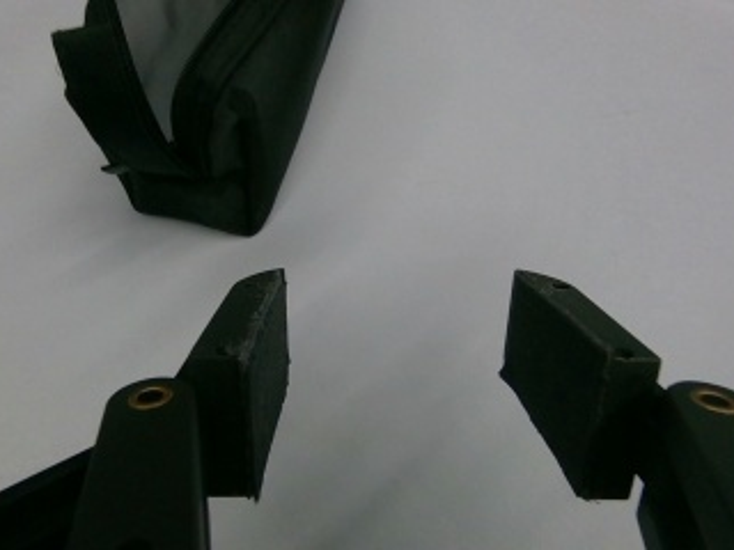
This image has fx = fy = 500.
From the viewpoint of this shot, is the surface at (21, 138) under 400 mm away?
yes
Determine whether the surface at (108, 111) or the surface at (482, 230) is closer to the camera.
the surface at (108, 111)
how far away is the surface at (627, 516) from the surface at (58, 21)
356 mm
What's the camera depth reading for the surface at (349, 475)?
154 mm
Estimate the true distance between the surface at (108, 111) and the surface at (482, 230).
140 mm
